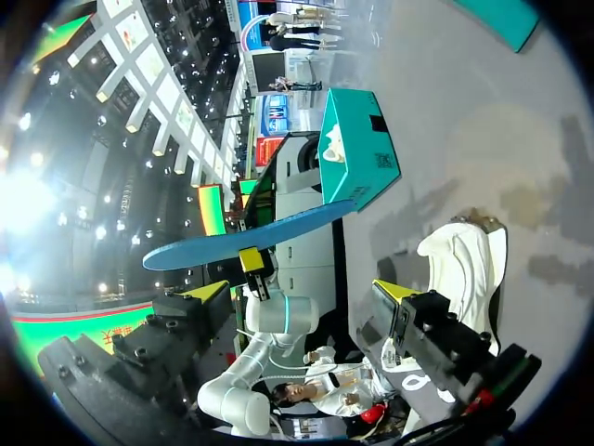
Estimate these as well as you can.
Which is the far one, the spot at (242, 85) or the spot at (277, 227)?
spot at (242, 85)

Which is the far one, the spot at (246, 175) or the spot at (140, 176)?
spot at (246, 175)

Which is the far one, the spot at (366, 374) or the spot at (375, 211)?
spot at (366, 374)

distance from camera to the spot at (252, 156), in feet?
22.9

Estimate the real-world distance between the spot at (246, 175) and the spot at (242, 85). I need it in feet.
13.3

